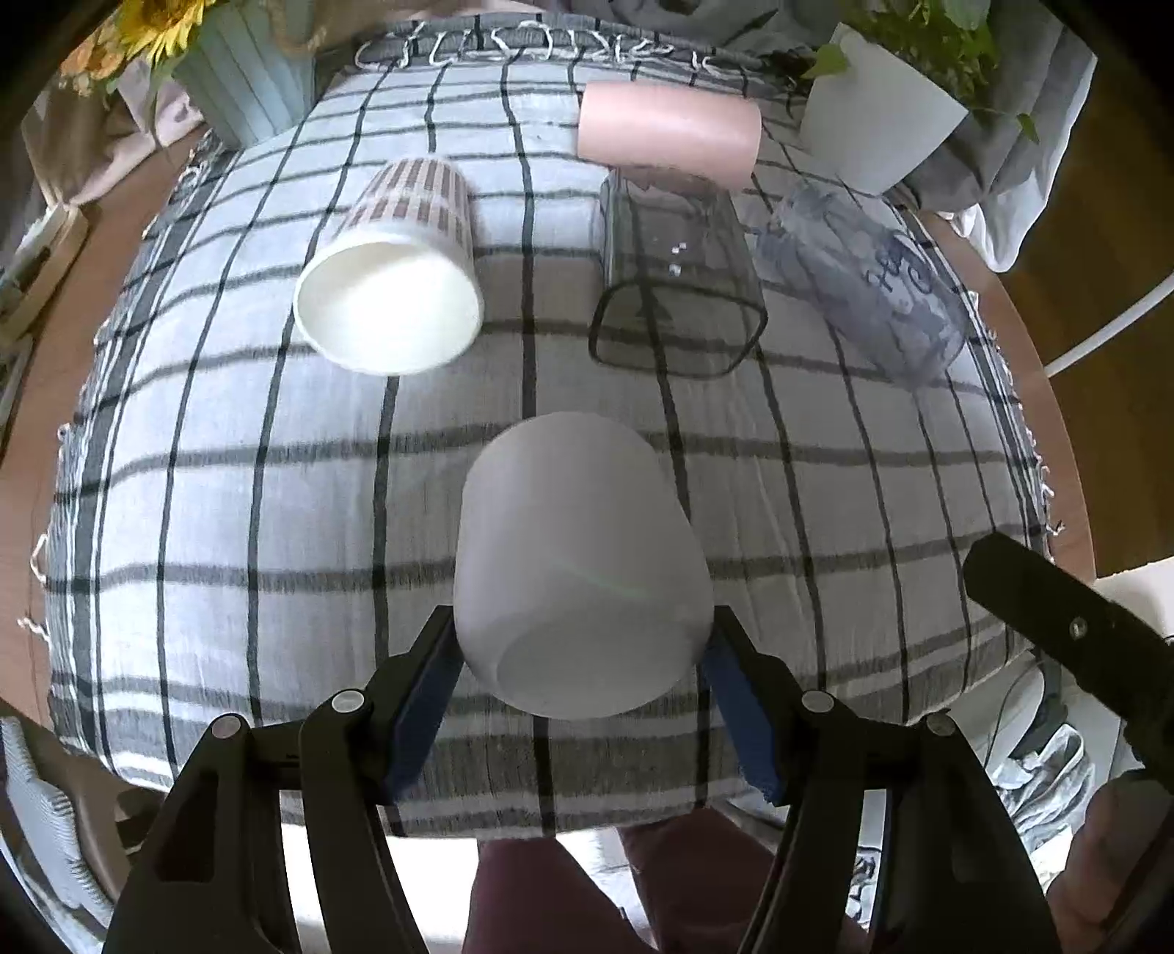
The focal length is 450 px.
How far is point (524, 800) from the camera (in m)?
0.139
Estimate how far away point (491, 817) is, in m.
0.136
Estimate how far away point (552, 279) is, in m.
0.201
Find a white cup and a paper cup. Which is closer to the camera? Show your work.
White cup: at (580, 591), depth ≈ 9.0 cm
Paper cup: at (389, 299), depth ≈ 14.6 cm
Comparison: 9.0 < 14.6
Closer: white cup
